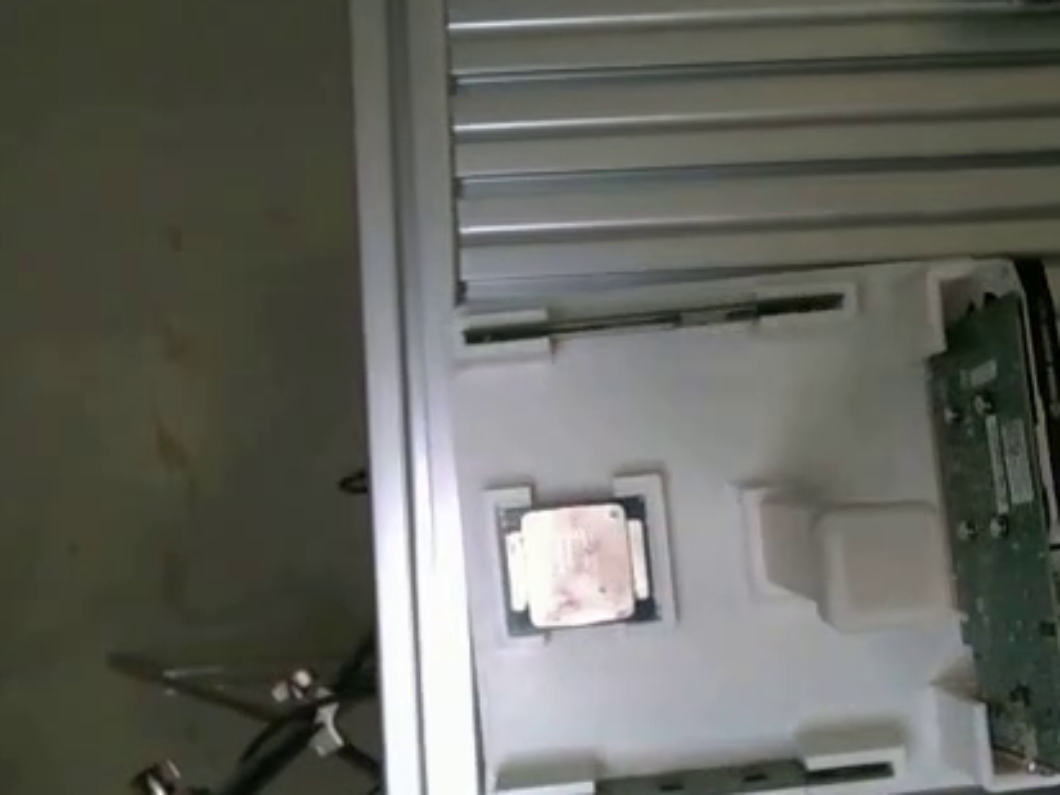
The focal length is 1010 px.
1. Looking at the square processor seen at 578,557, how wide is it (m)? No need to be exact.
Roughly 0.05 metres.
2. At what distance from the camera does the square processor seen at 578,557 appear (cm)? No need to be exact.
Roughly 36 centimetres.
